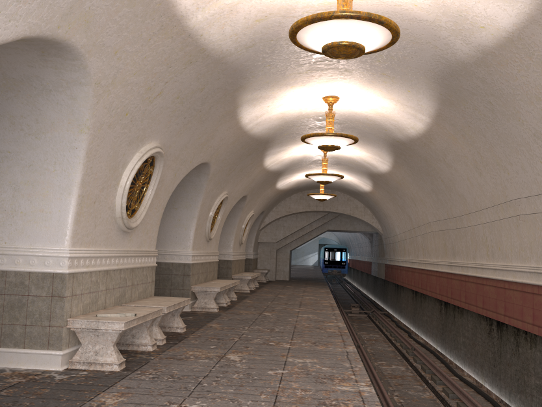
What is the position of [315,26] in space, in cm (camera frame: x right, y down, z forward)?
(38, -152, 497)

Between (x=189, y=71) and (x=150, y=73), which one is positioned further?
(x=189, y=71)

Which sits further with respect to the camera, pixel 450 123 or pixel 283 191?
pixel 283 191

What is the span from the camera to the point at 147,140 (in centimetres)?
727

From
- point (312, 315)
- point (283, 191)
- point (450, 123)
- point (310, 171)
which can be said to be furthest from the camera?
point (283, 191)

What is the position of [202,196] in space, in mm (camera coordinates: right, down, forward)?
(-1389, -138, 11698)

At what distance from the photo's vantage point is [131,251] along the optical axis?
7.96 metres

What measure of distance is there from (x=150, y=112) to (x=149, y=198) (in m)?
1.68

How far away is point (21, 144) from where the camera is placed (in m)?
5.83

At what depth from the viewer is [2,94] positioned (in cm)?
545

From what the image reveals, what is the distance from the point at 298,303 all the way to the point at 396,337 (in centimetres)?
322

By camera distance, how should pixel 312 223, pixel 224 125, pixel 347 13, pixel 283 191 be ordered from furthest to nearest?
pixel 312 223, pixel 283 191, pixel 224 125, pixel 347 13

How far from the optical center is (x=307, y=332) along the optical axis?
9314mm

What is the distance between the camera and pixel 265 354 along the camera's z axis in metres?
7.16

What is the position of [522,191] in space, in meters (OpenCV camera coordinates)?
(3.50, -0.17, 7.99)

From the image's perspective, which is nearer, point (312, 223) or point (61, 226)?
point (61, 226)

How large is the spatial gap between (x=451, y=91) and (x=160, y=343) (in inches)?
203

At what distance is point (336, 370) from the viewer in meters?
6.33

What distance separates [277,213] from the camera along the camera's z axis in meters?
24.4

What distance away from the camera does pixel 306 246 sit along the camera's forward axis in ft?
203

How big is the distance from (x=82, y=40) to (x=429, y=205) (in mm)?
10632

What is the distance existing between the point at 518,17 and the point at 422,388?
7.48m

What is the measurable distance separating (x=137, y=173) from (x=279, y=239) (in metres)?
18.0
